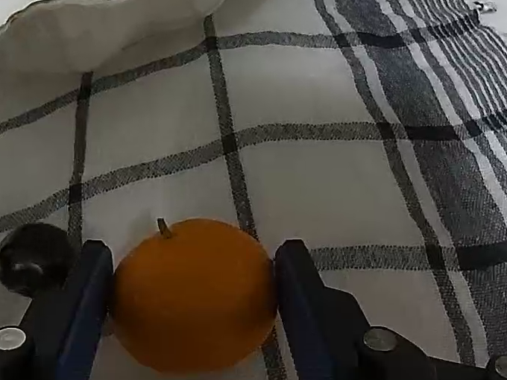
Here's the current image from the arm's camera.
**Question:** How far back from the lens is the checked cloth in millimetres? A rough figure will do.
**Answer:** 173

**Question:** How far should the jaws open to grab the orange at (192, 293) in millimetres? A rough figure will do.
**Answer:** 40

